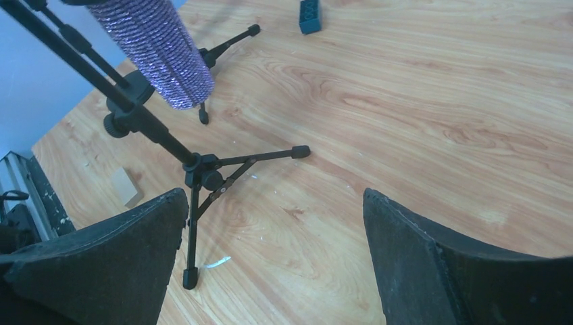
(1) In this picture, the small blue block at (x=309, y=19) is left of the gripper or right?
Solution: right
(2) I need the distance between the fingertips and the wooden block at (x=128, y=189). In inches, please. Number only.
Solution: 13.3
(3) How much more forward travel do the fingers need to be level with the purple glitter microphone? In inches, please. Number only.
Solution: 2.5
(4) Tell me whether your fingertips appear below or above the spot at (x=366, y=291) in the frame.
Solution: above
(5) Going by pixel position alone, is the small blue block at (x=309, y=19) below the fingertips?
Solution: no
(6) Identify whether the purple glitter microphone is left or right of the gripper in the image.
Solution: left
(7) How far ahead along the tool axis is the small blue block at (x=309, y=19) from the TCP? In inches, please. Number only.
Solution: 14.7
